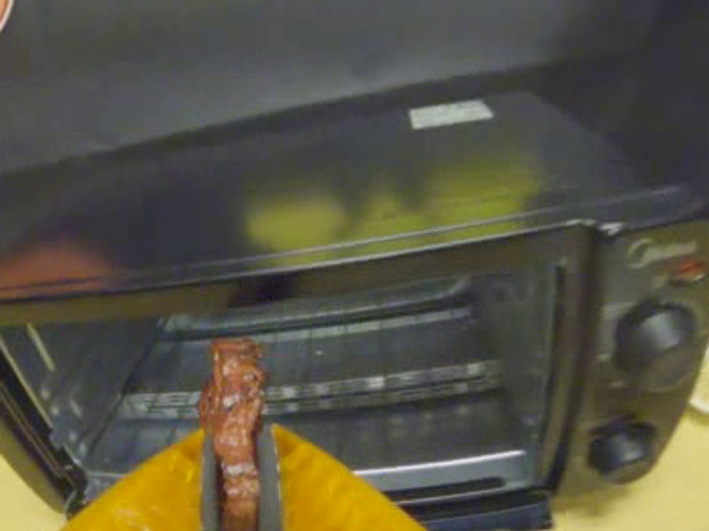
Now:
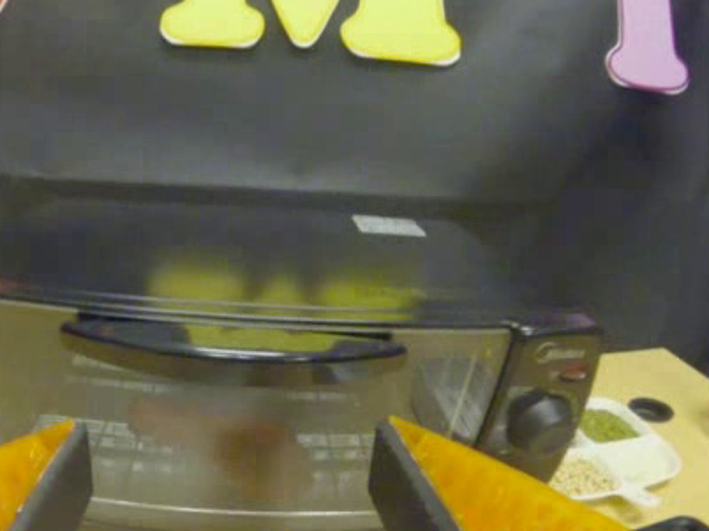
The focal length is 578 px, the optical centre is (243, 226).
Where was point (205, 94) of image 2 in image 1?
[240, 21]
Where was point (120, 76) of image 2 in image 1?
[150, 28]
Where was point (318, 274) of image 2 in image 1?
[351, 197]
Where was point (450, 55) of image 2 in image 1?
out of view
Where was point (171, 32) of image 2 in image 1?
out of view
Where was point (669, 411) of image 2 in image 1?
out of view
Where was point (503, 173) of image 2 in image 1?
[591, 32]
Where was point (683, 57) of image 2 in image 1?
out of view
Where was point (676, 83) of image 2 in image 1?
out of view
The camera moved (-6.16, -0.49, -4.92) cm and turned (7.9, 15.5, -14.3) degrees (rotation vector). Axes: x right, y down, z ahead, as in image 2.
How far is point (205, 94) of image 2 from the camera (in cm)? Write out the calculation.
Match in image 1: (240, 21)
Lens distortion: too large to triangulate
Depth by eye ≈ 61.7 cm
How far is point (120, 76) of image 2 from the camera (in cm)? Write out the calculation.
Match in image 1: (150, 28)
Lens distortion: too large to triangulate
Depth by eye ≈ 60.9 cm
